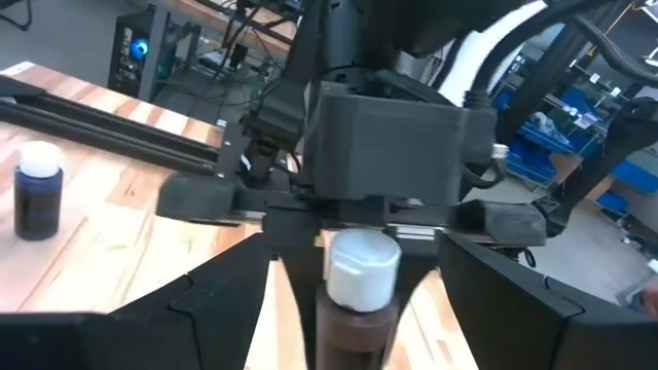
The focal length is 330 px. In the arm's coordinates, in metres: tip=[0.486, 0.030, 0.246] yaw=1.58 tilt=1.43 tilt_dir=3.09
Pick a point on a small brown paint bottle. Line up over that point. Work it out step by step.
Small brown paint bottle: at (354, 319)
Spot straight below the gripper: (345, 272)
Error right in the picture ≈ 0.010 m
Error up in the picture ≈ -0.005 m
Picture right, in the arm's axes = (cos(yaw), sin(yaw)) = (cos(1.58), sin(1.58)) = (-0.009, 1.000)
Picture up, in the arm's axes = (-sin(yaw), cos(yaw)) = (-1.000, -0.009)
Move = error right × picture right + error up × picture up = 0.010 × (-0.009, 1.000) + (-0.005) × (-1.000, -0.009) = (0.005, 0.010) m
Goal = tip + move = (0.486, 0.030) + (0.005, 0.010) = (0.491, 0.040) m
Length of the move = √(0.005² + 0.010²) = 0.011 m
Lined up before the move (within 0.02 m)? 0.011 < 0.02, so yes
